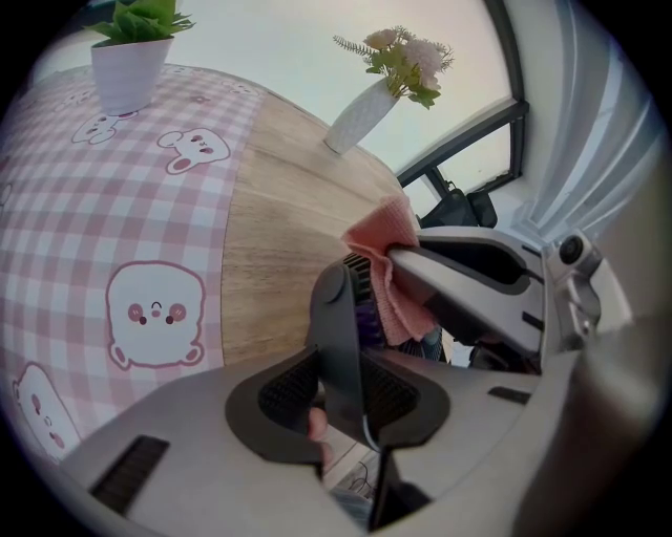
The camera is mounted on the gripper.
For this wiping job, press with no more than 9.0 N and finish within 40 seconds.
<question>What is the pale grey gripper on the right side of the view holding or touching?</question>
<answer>It is holding a piece of pink cloth.</answer>
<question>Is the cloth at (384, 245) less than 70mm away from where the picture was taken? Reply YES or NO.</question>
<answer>NO.</answer>
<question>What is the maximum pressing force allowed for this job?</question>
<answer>The maximum pressing force is 9.0 N.</answer>
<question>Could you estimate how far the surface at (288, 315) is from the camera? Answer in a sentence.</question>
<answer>The distance from the camera to the surface at (288, 315) is 141mm.</answer>
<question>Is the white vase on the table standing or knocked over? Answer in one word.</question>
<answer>Standing</answer>
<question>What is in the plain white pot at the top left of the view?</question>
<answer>A green leafy plant</answer>
